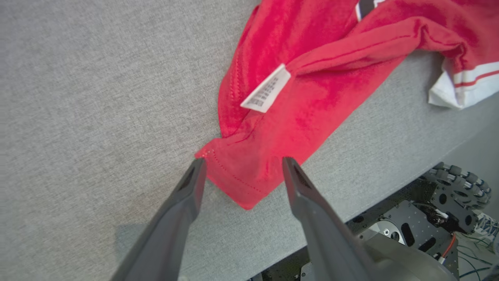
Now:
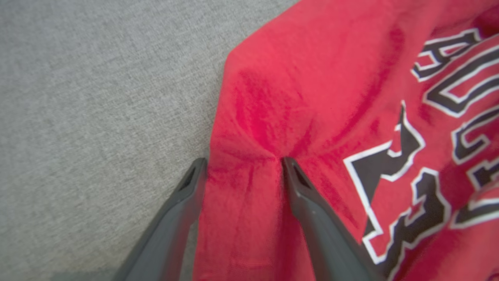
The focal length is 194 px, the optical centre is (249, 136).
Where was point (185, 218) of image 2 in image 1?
on the gripper
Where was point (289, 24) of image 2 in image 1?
out of view
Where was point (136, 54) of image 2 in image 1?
out of view
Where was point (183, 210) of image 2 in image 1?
on the gripper
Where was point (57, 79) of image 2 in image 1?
out of view
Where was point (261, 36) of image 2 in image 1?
out of view
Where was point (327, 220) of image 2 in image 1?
on the gripper
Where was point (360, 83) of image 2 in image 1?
out of view
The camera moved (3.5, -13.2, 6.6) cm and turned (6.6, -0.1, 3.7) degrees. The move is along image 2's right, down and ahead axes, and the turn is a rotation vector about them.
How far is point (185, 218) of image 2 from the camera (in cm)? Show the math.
Same point in image 1: it moves with the camera, so can't triangulate
Depth by eye ≈ 7.2 cm
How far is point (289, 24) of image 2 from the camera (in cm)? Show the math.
Same point in image 1: out of view, so can't triangulate
Depth by eye ≈ 10.4 cm
